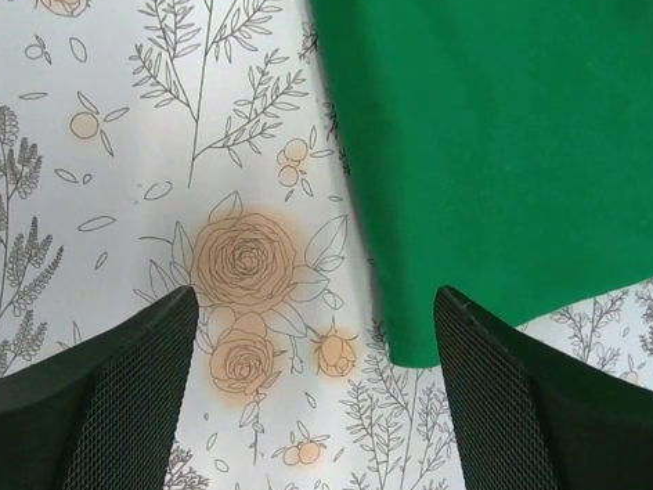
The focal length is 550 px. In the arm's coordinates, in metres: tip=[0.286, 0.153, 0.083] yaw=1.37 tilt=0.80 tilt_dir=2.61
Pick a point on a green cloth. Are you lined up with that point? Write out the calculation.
Green cloth: at (541, 56)
Where the gripper would land if it went straight down: (259, 256)
Offset right in the picture ≈ 0.117 m
Offset up in the picture ≈ 0.081 m
Picture right, in the arm's axes = (cos(yaw), sin(yaw)) = (cos(1.37), sin(1.37)) = (0.199, 0.980)
Picture up, in the arm's axes = (-sin(yaw), cos(yaw)) = (-0.980, 0.199)
Move = offset right * picture right + offset up * picture up = 0.117 * (0.199, 0.980) + 0.081 * (-0.980, 0.199) = (-0.056, 0.131) m
New position = tip + move = (0.286, 0.153) + (-0.056, 0.131) = (0.230, 0.284) m
Length of the move = sqrt((-0.056)^2 + 0.131^2) = 0.142 m
Lined up (within 0.02 m)? 0.142 >= 0.02, so no
